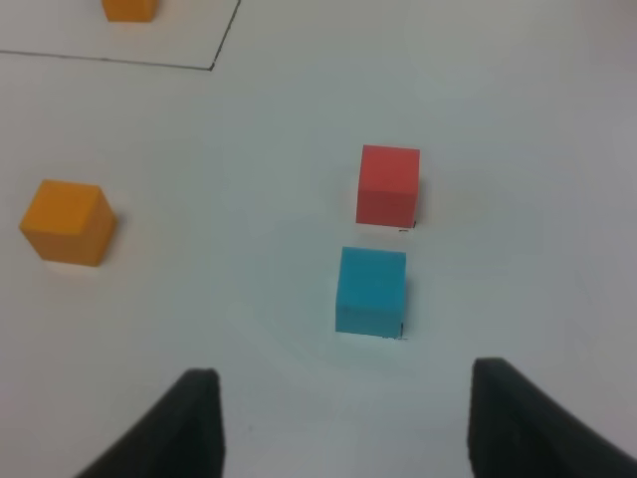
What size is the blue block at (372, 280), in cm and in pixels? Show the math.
Actual size ~ 5.5 cm
Endpoints: (367, 334), (376, 250)
Size in pixels = sqrt((376 - 367)**2 + (334 - 250)**2) = 84 px
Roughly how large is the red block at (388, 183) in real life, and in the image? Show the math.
Actual size ~ 5.5 cm
Endpoints: (384, 224), (392, 147)
Size in pixels = sqrt((392 - 384)**2 + (224 - 147)**2) = 77 px
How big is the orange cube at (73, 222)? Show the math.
Actual size ~ 6.0 cm
Endpoints: (24, 217), (115, 228)
Size in pixels = sqrt((115 - 24)**2 + (228 - 217)**2) = 92 px
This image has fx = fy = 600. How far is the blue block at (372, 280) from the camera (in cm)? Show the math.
Distance = focal length * actual size / size in pixels = 600 * 5.5 / 84 = 39.3 cm
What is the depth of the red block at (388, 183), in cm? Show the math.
Distance = focal length * actual size / size in pixels = 600 * 5.5 / 77 = 42.9 cm
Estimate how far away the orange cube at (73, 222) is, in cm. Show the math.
Distance = focal length * actual size / size in pixels = 600 * 6.0 / 92 = 39.1 cm
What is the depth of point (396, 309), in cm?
36.3
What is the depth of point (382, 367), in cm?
38.2
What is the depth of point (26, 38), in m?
0.56
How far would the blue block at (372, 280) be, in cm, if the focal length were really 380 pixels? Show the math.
Distance = focal length * actual size / size in pixels = 380 * 5.5 / 84 = 24.9 cm
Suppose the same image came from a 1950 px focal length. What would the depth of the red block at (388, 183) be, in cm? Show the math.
Distance = focal length * actual size / size in pixels = 1950 * 5.5 / 77 = 139.3 cm
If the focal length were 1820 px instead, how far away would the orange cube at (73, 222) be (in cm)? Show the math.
Distance = focal length * actual size / size in pixels = 1820 * 6.0 / 92 = 118.7 cm
